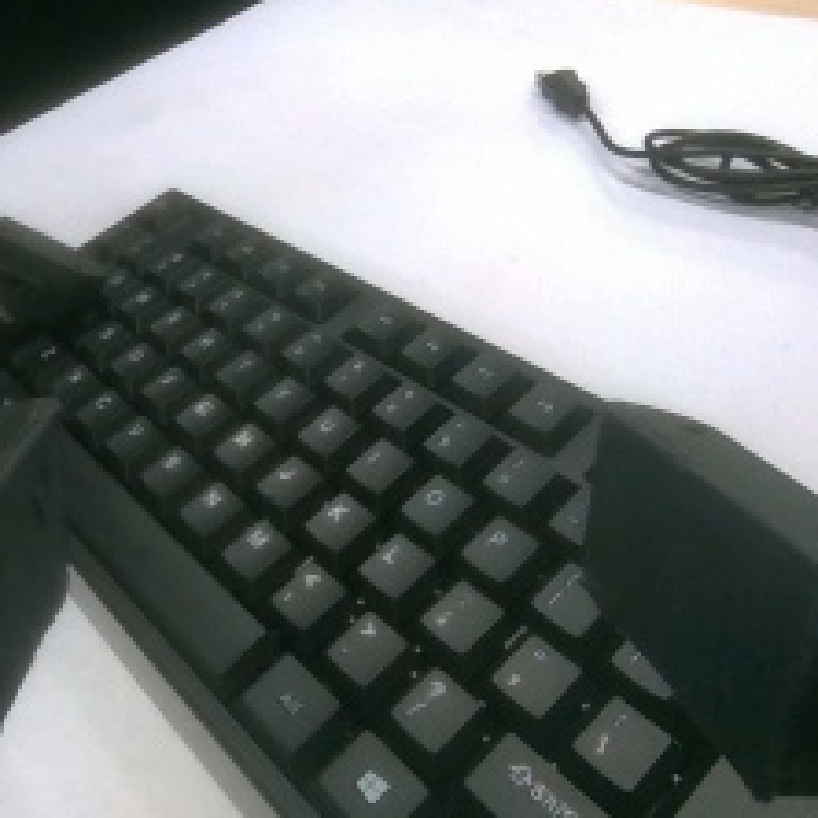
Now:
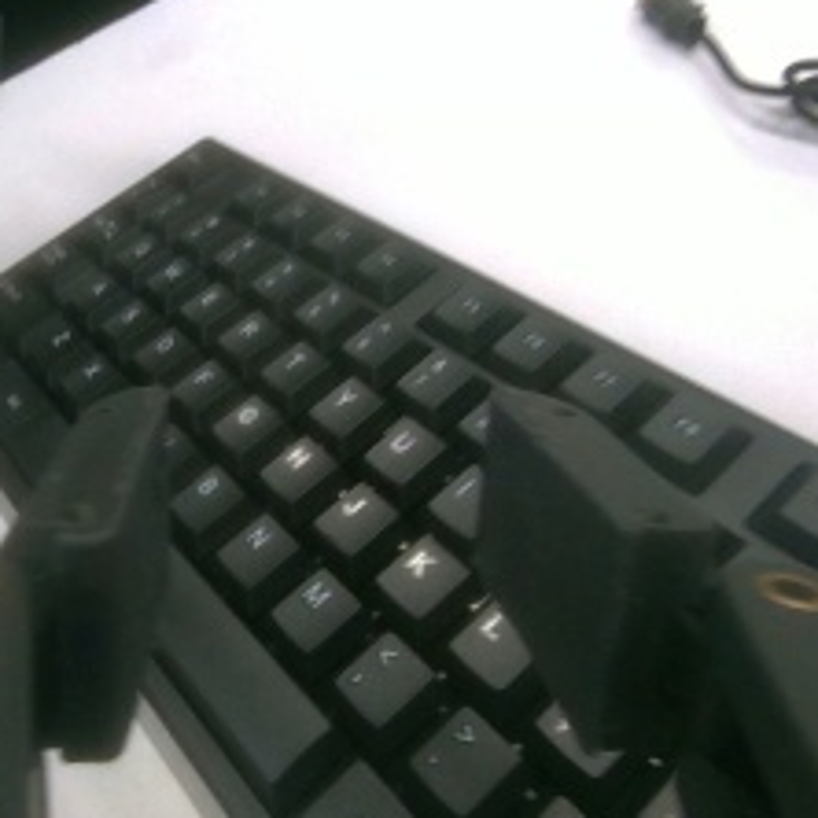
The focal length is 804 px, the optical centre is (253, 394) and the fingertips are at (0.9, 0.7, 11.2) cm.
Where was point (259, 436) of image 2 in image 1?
[213, 424]
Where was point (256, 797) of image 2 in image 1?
[207, 687]
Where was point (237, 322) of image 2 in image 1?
[196, 336]
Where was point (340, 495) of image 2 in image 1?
[277, 468]
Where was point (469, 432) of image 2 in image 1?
[381, 416]
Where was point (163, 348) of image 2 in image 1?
[135, 358]
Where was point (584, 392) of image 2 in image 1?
[469, 383]
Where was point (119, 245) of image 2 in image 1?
[98, 277]
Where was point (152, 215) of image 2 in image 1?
[126, 252]
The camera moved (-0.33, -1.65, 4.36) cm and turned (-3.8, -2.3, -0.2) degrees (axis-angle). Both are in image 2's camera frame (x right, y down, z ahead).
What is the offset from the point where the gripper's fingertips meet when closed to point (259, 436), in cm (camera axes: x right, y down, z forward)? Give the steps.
Same point in image 1: (213, 424)
Lens distortion: small
Without the rotation = (213, 424) rotated by (3.8, 2.3, 0.2) degrees = (245, 371)
Disparity in y = 371 - 436 = -65 px
Pixels from centre = 371 - 394 = -23 px
Depth = (focal length * move down - pixels from centre * move ahead) / disparity = (804 * (-1.65) - (-23) * 4.36) / (-65) = (-1326.6 - (-100.28)) / (-65) = -1226.32 / (-65) = 18.9 cm
Right of the camera = (x - centre x) * depth / focal length = (259 - 253) * 18.9 / 804 = 0.1 cm
Down from the camera = (y - centre y) * depth / focal length = (436 - 394) * 18.9 / 804 = 1.0 cm
From the fingertips = (right, down, depth) - fingertips = (0.1, 1.0, 18.9) - (0.9, 0.7, 11.2) = (-0.8, 0.3, 7.7) cm
Between the fingers? no
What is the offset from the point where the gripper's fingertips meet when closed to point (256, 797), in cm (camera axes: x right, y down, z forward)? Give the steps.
Same point in image 1: (207, 687)
Lens distortion: small
Without the rotation = (207, 687) rotated by (3.8, 2.3, 0.2) degrees = (239, 627)
Disparity in y = 627 - 797 = -170 px
Pixels from centre = 627 - 394 = 233 px
Depth = (focal length * move down - pixels from centre * move ahead) / disparity = (804 * (-1.65) - 233 * 4.36) / (-170) = (-1326.6 - 1015.88) / (-170) = -2342.48 / (-170) = 13.8 cm
Right of the camera = (x - centre x) * depth / focal length = (256 - 253) * 13.8 / 804 = 0.1 cm
Down from the camera = (y - centre y) * depth / focal length = (797 - 394) * 13.8 / 804 = 6.9 cm
From the fingertips = (right, down, depth) - fingertips = (0.1, 6.9, 13.8) - (0.9, 0.7, 11.2) = (-0.8, 6.2, 2.6) cm
Between the fingers? no
